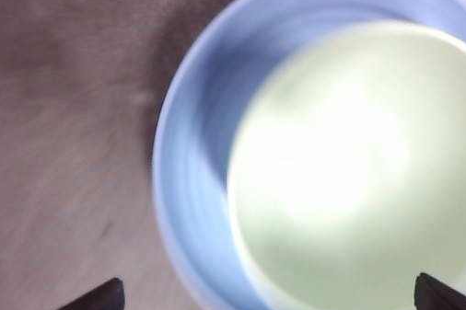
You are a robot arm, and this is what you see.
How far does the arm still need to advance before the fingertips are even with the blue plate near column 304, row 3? 11.3cm
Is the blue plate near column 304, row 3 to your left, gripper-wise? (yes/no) no
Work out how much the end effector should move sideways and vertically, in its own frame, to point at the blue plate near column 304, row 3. 1.5cm right; 8.3cm up
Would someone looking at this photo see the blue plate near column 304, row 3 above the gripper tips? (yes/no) yes
